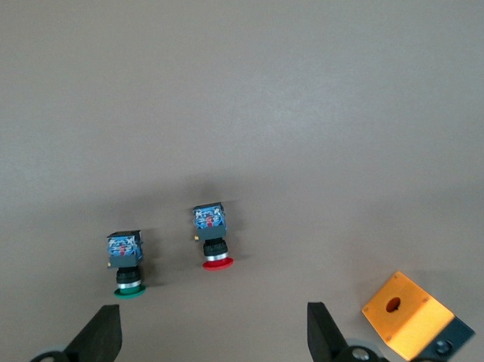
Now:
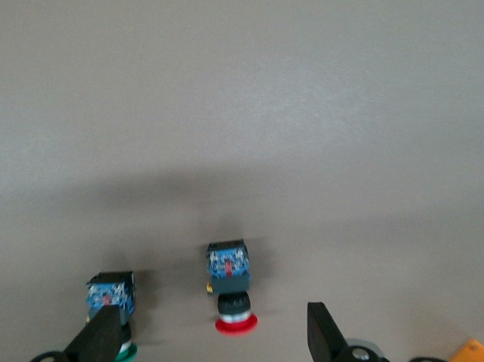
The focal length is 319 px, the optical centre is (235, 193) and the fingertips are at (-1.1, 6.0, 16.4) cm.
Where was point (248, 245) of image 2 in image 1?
[224, 205]
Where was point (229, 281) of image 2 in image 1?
[210, 230]
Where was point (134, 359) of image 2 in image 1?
[144, 294]
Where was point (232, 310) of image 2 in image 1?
[213, 252]
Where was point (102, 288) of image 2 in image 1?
[118, 240]
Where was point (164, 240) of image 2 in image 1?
[162, 205]
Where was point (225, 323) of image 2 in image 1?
[209, 261]
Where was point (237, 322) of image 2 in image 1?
[217, 260]
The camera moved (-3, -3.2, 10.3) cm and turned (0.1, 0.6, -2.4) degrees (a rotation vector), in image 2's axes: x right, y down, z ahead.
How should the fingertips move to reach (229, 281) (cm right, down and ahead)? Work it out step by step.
Same point in image 1: (210, 230)
Lens distortion: small
With the camera's turn undone = (210, 230) rotated by (-0.1, -0.6, 2.4) degrees = (205, 229)
Shift in y = 229 − 281 = -52 px
Pixels from centre = 229 − 193 = 36 px
Depth = (focal length × move down − pixels from centre × move ahead) / shift = (319 × (-3.2) − 36 × 10.3) / (-52) = (-1020.8 − 370.8) / (-52) = -1391.6 / (-52) = 26.8 cm
Right of the camera = (x − centre x) × depth / focal length = (229 − 235) × 26.8 / 319 = -0.5 cm
Down from the camera = (y − centre y) × depth / focal length = (281 − 193) × 26.8 / 319 = 7.4 cm
Offset = (right, down, depth) − fingertips = (-0.5, 7.4, 26.8) − (-1.1, 6.0, 16.4) = (0.6, 1.4, 10.4) cm
If I closed now, would that point be between the fingertips? no
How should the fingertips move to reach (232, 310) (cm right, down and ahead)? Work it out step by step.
Same point in image 1: (213, 252)
Lens distortion: small
With the camera's turn undone = (213, 252) rotated by (-0.1, -0.6, 2.4) degrees = (207, 252)
Shift in y = 252 − 310 = -58 px
Pixels from centre = 252 − 193 = 59 px
Depth = (focal length × move down − pixels from centre × move ahead) / shift = (319 × (-3.2) − 59 × 10.3) / (-58) = (-1020.8 − 607.7) / (-58) = -1628.5 / (-58) = 28.1 cm
Right of the camera = (x − centre x) × depth / focal length = (232 − 235) × 28.1 / 319 = -0.3 cm
Down from the camera = (y − centre y) × depth / focal length = (310 − 193) × 28.1 / 319 = 10.3 cm
Offset = (right, down, depth) − fingertips = (-0.3, 10.3, 28.1) − (-1.1, 6.0, 16.4) = (0.8, 4.3, 11.7) cm
If I closed now, would that point be between the fingertips? no
